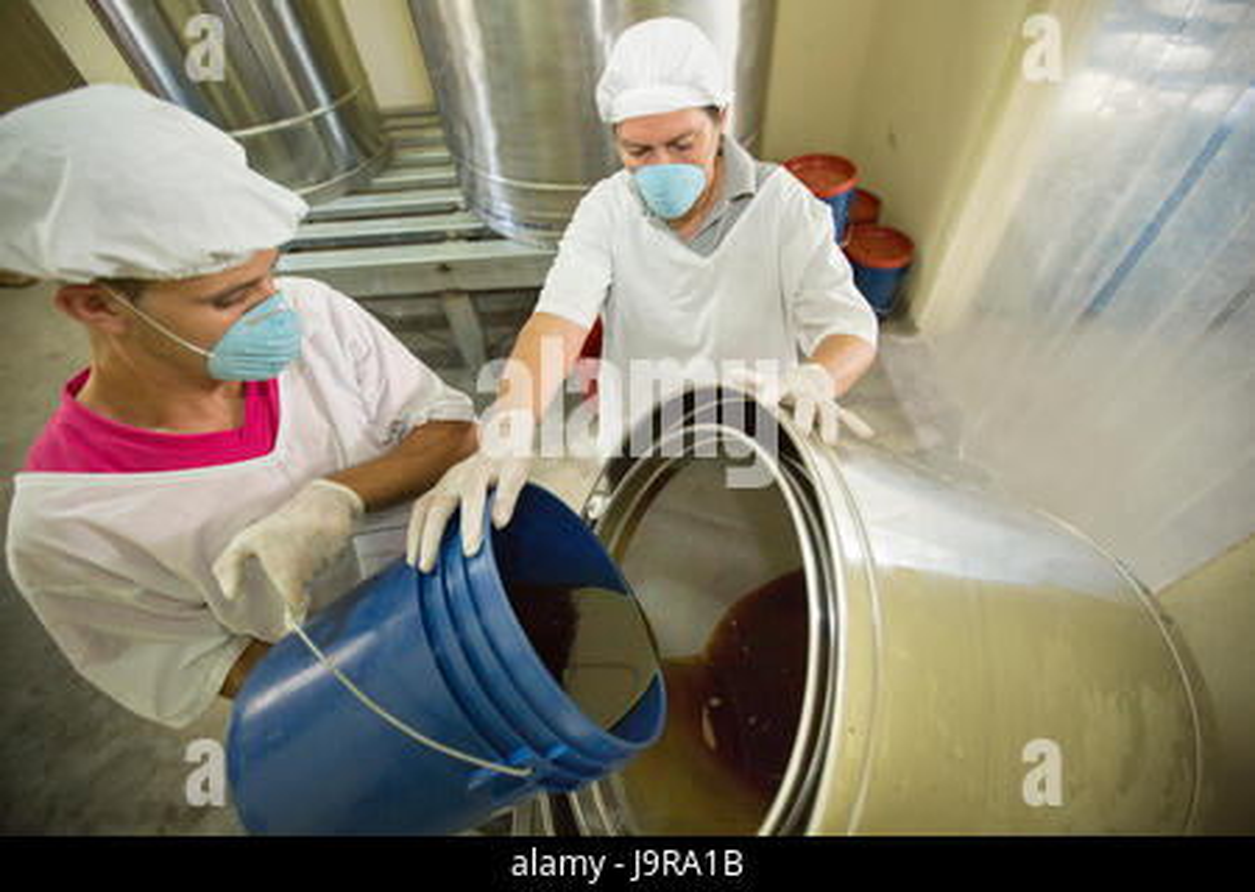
Between the white hair net at (662, 71) and the metal ring on tank at (821, 628), which is at greater depth?
A) the metal ring on tank B) the white hair net
B
Work out how far the spot at (665, 759) is from the camera's viewpoint.
A) 91.6 centimeters B) 51.8 centimeters
A
I want to know how far the spot at (157, 360) is from the camera.
A) 228.7 centimeters B) 76.0 centimeters C) 396.6 centimeters D) 131.9 centimeters
B
How much distance separates the camera from the spot at (110, 717)?
A) 73.6 centimeters B) 151.4 centimeters
B
